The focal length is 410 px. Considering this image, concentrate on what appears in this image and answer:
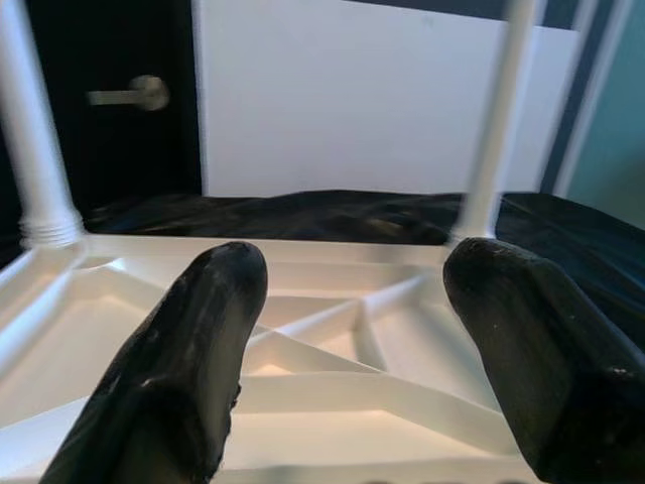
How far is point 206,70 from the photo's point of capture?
709 millimetres

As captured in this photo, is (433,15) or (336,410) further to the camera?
(433,15)

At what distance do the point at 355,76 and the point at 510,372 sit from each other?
786 millimetres

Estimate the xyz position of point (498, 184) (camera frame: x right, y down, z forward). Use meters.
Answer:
(0.199, -0.067, 0.468)

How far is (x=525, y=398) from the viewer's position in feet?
0.23

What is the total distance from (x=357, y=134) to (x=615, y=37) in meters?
0.64

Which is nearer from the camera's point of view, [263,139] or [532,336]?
[532,336]

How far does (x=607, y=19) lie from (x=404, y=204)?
640 millimetres

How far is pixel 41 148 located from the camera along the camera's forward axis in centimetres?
37.5

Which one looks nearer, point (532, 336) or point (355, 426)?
point (532, 336)

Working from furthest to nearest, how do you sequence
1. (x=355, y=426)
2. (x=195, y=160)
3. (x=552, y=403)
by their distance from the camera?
1. (x=195, y=160)
2. (x=355, y=426)
3. (x=552, y=403)

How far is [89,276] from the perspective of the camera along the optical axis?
400 mm

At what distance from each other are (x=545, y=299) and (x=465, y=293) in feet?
0.09

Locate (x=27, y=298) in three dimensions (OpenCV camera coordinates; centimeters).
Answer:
(-25.8, 4.9, 35.4)

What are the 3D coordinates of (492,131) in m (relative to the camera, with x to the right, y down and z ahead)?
(0.185, -0.123, 0.451)

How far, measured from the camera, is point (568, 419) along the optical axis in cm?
6.2

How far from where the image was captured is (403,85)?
31.93 inches

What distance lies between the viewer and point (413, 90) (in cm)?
82.0

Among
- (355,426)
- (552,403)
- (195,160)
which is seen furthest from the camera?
(195,160)

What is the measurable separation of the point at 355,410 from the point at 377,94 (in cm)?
66.9

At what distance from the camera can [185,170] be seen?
76.5cm

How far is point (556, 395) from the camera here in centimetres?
6.3
